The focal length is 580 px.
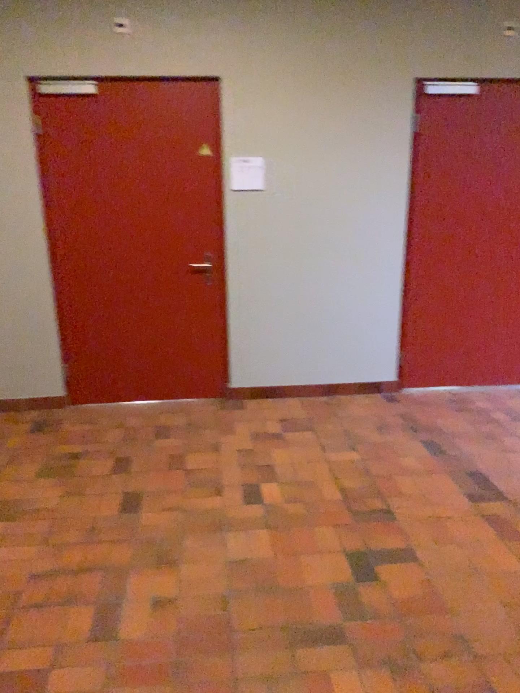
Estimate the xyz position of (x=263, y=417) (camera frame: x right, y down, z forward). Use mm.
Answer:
(26, 532, 3930)

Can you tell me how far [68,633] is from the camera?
207cm

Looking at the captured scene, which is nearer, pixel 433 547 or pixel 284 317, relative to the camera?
pixel 433 547

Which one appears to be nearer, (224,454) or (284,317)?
(224,454)

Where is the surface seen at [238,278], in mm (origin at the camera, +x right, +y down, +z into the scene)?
(-143, -420, 4031)

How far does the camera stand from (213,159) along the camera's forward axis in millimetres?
3809

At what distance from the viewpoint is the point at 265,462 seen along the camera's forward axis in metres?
3.30

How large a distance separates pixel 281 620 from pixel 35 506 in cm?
142

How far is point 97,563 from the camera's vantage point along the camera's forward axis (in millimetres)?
2449

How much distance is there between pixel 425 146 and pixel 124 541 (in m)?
3.11

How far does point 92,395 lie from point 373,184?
2.48 m

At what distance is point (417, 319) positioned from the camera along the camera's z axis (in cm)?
426

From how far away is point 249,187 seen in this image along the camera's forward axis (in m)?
3.85

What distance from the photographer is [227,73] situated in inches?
144

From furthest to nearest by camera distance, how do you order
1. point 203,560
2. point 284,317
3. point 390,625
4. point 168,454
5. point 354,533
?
point 284,317 > point 168,454 > point 354,533 > point 203,560 > point 390,625

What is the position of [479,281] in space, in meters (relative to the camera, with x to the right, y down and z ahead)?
(1.60, -0.42, 4.18)

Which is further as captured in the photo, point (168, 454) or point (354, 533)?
point (168, 454)

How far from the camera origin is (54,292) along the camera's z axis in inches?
154

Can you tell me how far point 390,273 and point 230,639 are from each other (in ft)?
9.14

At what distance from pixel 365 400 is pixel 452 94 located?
2.16 m

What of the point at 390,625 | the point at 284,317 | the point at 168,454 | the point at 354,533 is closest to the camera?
the point at 390,625

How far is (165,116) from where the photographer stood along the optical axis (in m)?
3.71

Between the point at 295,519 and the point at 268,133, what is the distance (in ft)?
8.01
